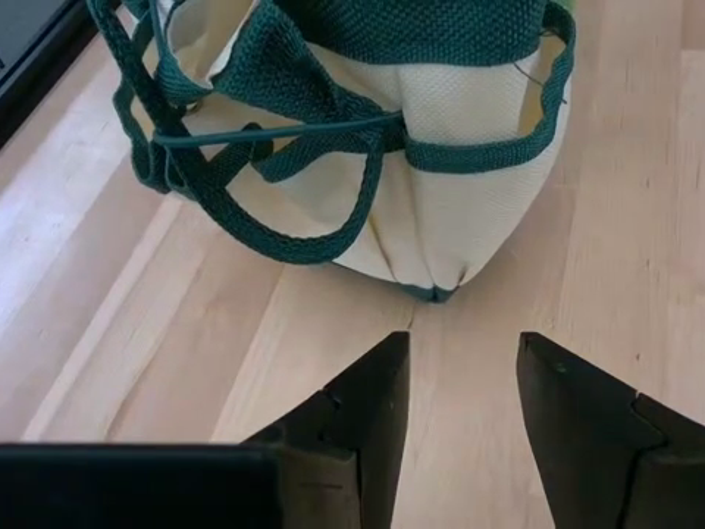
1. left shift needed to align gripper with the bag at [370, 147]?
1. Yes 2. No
1
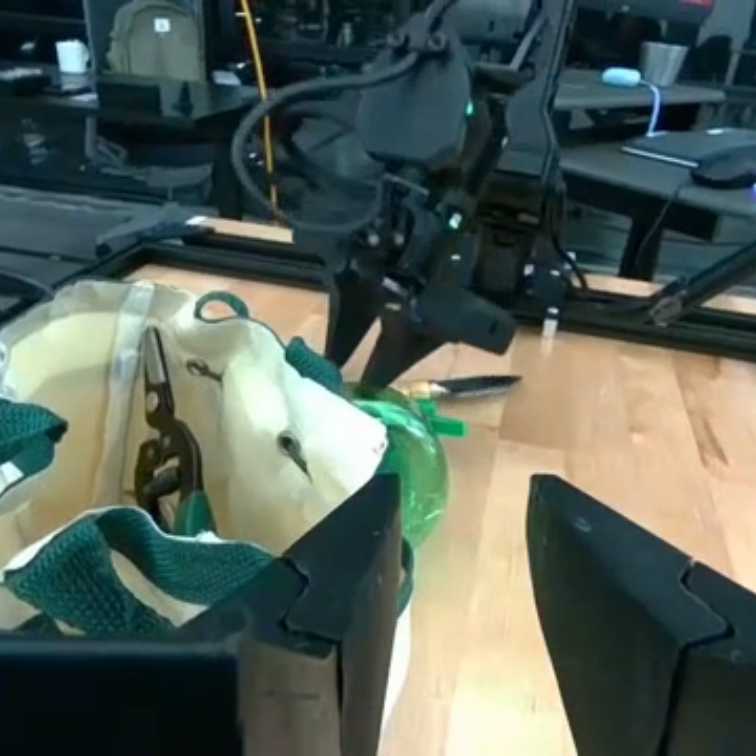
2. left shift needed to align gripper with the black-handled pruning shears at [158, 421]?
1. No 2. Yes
2
